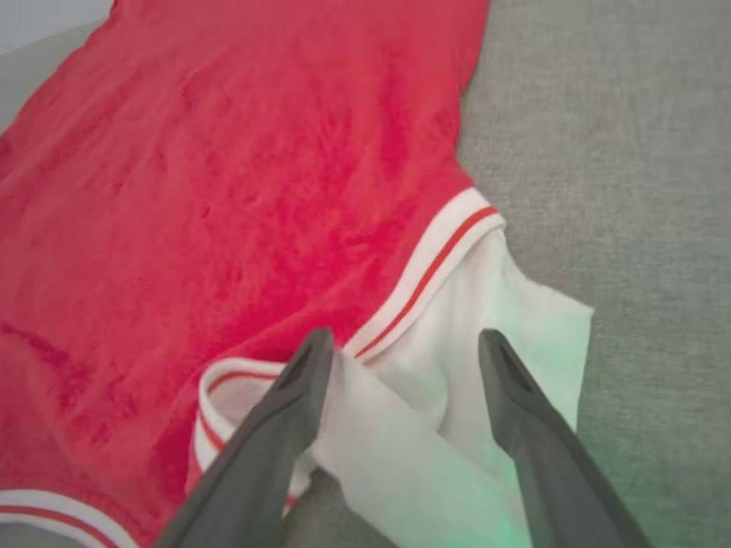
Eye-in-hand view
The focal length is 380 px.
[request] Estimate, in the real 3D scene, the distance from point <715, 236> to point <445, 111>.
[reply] From point <715, 236> to point <445, 111> it is 11.0 cm.
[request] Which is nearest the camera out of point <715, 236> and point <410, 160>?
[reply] Point <715, 236> and point <410, 160> differ in depth, and the closer of them is point <715, 236>.
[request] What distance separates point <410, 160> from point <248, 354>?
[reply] The distance of point <410, 160> from point <248, 354> is about 9.8 cm.
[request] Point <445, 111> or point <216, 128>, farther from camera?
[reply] Comparing point <216, 128> and point <445, 111>, the more distant object is point <216, 128>.
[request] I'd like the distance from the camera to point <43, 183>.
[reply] Relative to the camera, point <43, 183> sits at a depth of 22.9 cm.
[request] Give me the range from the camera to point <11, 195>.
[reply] The scene depth at point <11, 195> is 23.2 cm.
